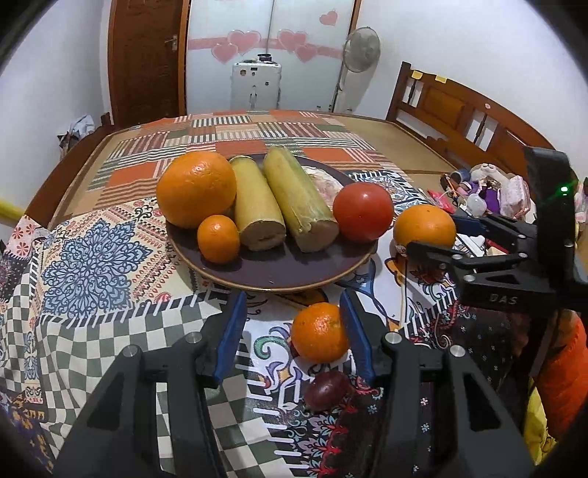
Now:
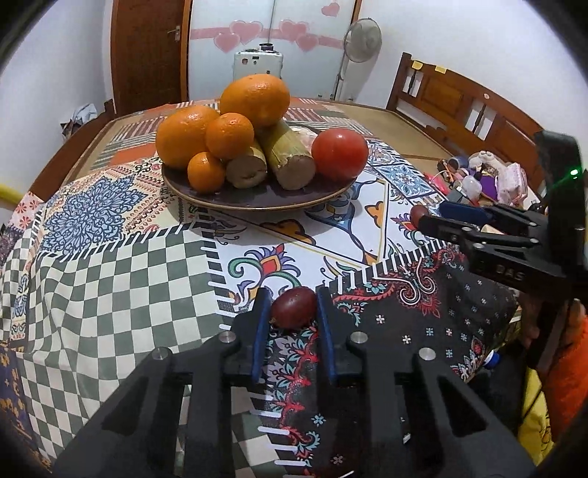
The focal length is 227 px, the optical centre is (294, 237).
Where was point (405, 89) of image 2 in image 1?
[405, 100]
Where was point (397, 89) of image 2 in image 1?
[396, 99]
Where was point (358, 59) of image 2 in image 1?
[357, 69]
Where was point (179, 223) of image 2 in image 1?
[193, 292]
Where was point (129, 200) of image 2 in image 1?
[133, 257]
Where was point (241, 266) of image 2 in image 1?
[268, 345]
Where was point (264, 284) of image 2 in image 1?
[292, 365]
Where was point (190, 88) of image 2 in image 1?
[188, 100]
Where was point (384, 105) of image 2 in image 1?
[384, 116]
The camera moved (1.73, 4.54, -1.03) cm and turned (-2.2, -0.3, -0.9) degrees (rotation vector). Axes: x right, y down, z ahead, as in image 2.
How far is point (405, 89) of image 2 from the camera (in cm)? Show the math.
Match in image 1: (405, 100)
Lens distortion: too large to triangulate
Depth ≈ 124.8 cm
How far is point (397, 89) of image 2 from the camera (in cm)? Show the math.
Match in image 1: (396, 99)
Lens distortion: too large to triangulate
Depth ≈ 130.0 cm
